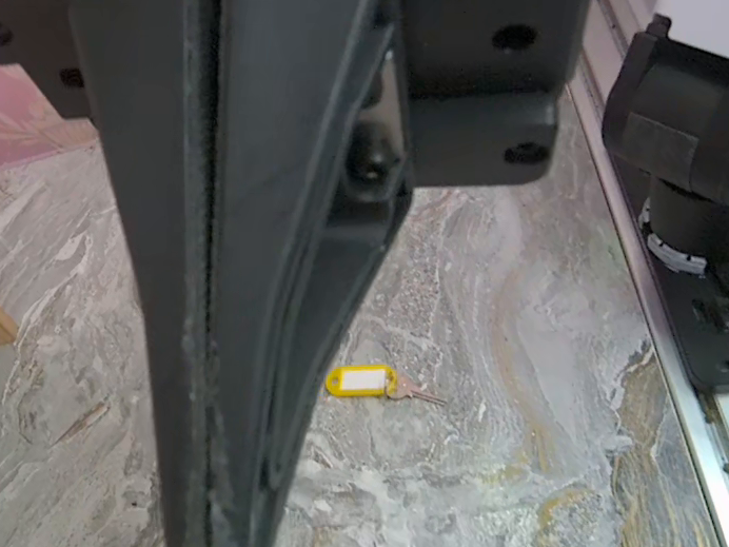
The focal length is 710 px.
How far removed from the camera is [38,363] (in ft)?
1.891

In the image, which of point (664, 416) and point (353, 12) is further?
point (664, 416)

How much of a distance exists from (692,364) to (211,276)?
1.370 feet

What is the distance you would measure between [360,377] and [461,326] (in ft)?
0.248

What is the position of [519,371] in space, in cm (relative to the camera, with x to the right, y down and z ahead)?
(9.0, 5.7, 48.5)

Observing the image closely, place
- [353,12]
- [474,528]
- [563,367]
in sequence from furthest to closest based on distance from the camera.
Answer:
[563,367] → [474,528] → [353,12]

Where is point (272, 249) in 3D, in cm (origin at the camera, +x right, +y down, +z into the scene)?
(-1.3, -0.3, 9.2)

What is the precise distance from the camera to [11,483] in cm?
51.4

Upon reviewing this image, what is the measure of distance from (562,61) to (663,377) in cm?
37.4

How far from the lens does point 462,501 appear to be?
0.447 meters

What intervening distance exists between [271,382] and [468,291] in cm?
44.1

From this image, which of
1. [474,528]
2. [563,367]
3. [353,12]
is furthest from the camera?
[563,367]

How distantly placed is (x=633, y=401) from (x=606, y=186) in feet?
0.514

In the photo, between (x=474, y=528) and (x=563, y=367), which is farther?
(x=563, y=367)

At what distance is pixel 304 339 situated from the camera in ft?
0.392

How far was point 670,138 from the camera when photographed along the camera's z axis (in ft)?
1.328

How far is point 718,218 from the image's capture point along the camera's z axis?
0.447 metres

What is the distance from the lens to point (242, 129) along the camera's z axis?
93mm

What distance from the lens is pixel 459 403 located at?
18.99 inches

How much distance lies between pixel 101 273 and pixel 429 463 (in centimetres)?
33.7

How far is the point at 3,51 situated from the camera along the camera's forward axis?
114mm

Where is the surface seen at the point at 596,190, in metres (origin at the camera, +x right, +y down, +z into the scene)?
(0.154, -0.056, 0.552)
